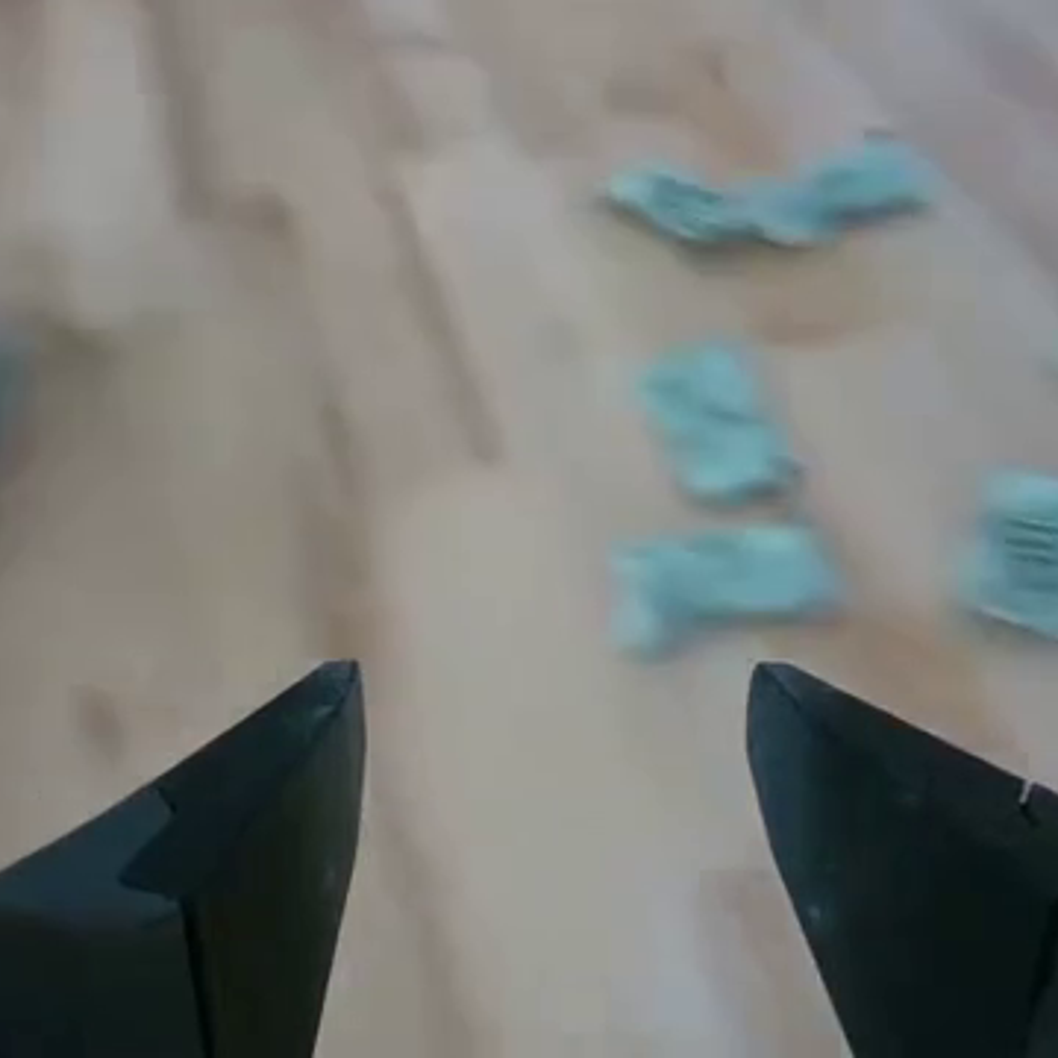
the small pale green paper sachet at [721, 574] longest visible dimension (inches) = 2.2
